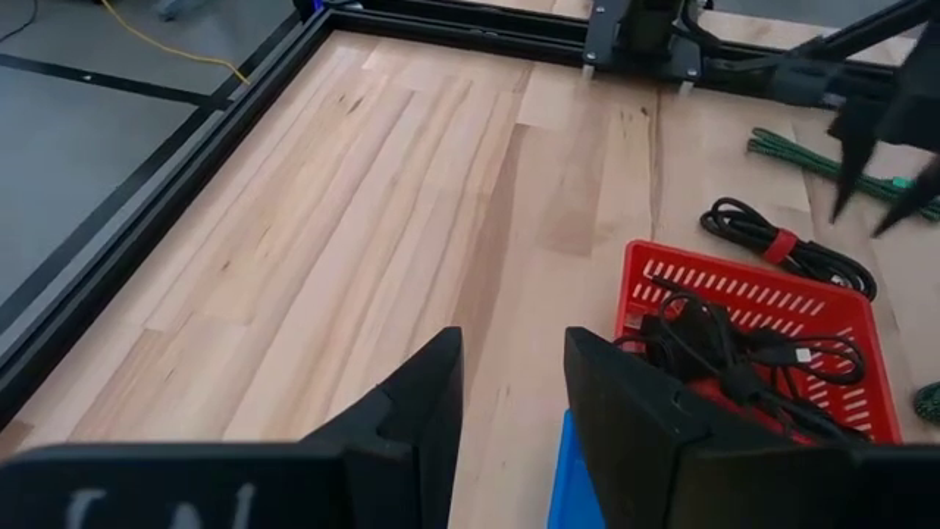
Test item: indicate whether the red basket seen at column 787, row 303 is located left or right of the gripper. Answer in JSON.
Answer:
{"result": "right"}
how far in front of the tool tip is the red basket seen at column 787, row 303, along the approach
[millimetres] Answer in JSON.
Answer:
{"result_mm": 190}
